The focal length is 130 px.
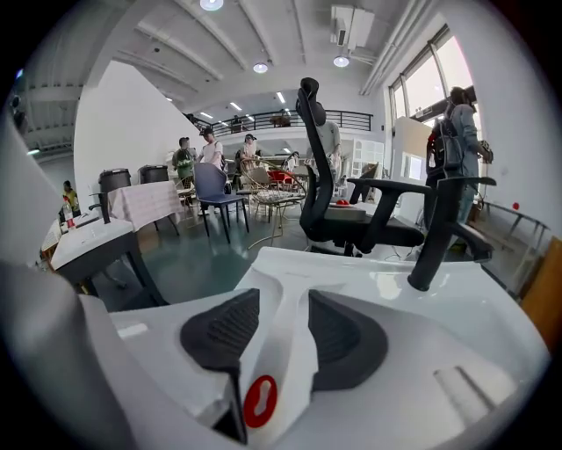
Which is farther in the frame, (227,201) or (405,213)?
(405,213)

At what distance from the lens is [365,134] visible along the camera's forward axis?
13.134ft

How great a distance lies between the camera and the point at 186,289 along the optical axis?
28.03 inches

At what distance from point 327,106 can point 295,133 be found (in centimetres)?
174.1

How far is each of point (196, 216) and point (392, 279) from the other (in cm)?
254.6

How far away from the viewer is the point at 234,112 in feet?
15.637

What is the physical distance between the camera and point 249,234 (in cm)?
151.7

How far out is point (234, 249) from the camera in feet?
3.967

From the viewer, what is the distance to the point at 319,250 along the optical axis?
1.037 metres

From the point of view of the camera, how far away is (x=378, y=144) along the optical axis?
3.179 metres

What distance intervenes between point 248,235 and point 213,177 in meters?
0.807

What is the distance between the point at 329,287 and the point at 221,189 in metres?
1.649

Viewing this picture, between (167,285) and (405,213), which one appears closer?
(167,285)

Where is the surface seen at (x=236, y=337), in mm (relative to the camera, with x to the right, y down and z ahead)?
(-31, 77, 72)

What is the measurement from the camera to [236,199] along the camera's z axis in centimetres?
130.0

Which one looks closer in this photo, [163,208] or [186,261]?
[186,261]

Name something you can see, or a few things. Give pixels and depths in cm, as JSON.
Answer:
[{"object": "squeegee", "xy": [274, 347], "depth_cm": 11.3}]

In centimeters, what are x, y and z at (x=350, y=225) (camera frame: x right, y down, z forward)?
(28.0, 0.5, 50.8)
